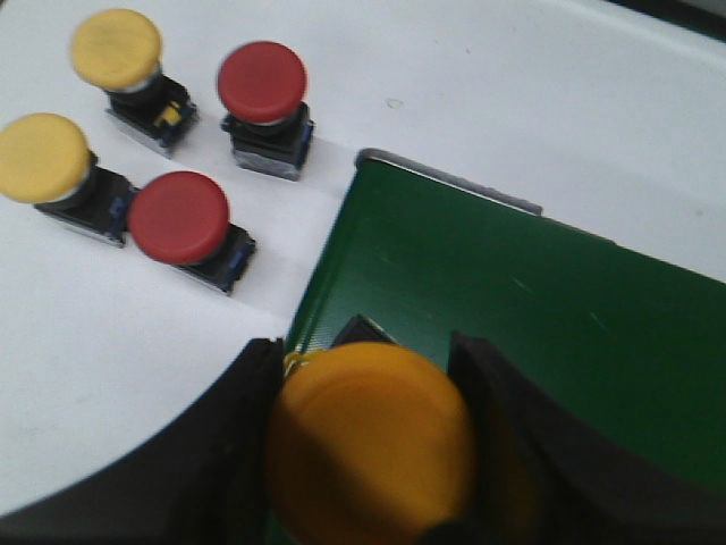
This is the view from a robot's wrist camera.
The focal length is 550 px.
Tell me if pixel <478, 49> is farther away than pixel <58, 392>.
yes

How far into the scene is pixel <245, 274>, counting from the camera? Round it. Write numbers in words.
twenty-nine centimetres

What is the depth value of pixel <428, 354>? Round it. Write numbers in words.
twenty-one centimetres

